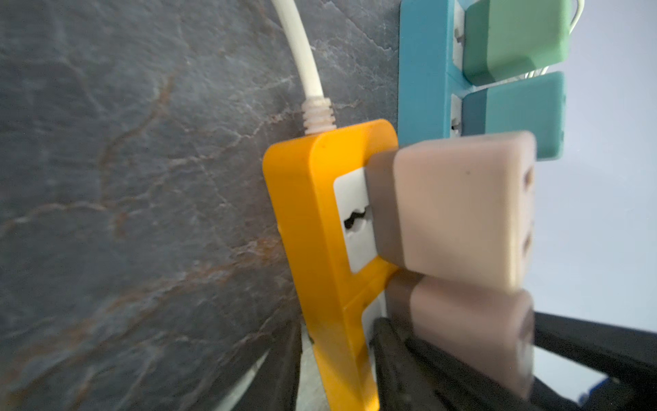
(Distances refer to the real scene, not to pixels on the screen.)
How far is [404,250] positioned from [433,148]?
0.034 metres

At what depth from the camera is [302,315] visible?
10.7 centimetres

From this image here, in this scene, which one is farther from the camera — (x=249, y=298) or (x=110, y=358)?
(x=249, y=298)

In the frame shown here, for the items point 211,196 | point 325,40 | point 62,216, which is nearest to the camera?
point 62,216

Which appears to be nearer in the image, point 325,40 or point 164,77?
point 164,77

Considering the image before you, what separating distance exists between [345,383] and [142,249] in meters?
0.090

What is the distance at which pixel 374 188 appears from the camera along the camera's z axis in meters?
0.083

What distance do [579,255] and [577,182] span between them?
12.6cm

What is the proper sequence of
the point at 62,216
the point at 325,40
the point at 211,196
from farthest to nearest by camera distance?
the point at 325,40
the point at 211,196
the point at 62,216

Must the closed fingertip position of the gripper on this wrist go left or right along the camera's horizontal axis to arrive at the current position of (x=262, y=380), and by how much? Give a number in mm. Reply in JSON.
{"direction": "left", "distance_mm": 18}

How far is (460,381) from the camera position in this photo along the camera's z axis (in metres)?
0.070

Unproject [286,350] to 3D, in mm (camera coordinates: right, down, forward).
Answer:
(-15, 45, 75)

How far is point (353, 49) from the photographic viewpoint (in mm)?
122

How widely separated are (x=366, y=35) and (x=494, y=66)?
0.076 metres

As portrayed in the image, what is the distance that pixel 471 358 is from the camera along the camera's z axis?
7.6 centimetres

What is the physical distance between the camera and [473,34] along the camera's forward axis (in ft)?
0.452

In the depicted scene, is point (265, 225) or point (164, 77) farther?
point (265, 225)

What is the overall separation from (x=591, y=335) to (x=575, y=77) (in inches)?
22.08

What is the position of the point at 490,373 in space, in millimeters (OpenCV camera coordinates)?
(50, 51, 73)

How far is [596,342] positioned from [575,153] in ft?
1.688

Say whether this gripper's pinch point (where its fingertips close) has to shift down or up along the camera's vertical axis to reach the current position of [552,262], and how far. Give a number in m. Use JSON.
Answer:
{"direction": "down", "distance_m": 0.059}

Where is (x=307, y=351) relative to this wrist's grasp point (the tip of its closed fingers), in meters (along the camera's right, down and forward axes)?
(-0.011, 0.016, 0.016)

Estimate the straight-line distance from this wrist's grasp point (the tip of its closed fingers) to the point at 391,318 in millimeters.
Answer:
26

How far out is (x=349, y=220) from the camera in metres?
0.086

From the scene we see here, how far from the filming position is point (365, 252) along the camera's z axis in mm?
88

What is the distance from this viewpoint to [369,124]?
87 millimetres

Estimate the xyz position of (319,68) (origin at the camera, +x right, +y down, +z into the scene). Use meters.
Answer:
(-0.006, -0.058, 0.108)
